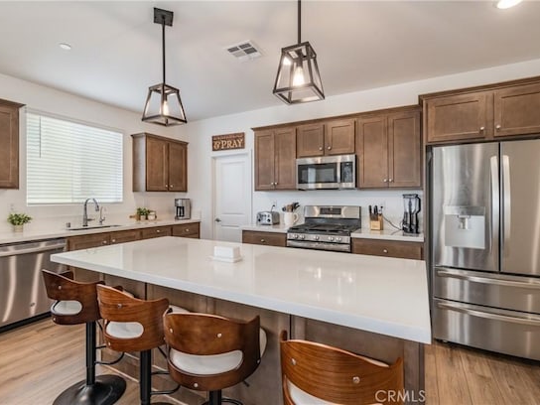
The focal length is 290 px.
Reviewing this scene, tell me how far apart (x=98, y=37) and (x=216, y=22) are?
1.10 meters

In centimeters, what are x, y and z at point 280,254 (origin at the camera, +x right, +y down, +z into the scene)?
(8, 38, 210)

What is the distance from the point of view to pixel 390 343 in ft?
3.99

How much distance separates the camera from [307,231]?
11.8ft

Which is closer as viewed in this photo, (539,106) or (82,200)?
(539,106)

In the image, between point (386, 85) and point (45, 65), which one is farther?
point (386, 85)

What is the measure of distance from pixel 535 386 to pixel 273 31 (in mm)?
3418

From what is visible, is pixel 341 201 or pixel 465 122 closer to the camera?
pixel 465 122

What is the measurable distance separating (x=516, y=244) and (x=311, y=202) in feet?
7.84

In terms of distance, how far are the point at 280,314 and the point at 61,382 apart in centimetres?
188

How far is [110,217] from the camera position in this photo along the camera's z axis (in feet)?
14.7

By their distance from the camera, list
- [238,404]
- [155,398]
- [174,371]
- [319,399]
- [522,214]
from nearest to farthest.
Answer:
1. [319,399]
2. [174,371]
3. [238,404]
4. [155,398]
5. [522,214]

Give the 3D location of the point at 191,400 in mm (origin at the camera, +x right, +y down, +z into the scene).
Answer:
(-504, 1269, 1866)

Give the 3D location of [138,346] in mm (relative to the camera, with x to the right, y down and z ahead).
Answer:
(-680, 748, 1514)

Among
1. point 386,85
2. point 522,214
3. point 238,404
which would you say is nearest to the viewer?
point 238,404

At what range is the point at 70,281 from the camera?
1.81 m

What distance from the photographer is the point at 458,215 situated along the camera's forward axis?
2.60m

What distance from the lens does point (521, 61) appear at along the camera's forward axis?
9.73ft

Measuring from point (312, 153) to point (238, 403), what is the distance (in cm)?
302

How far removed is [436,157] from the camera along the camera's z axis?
2.72 metres

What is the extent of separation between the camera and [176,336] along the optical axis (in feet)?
4.17

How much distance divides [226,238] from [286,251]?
3059mm

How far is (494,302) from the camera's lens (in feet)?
8.09
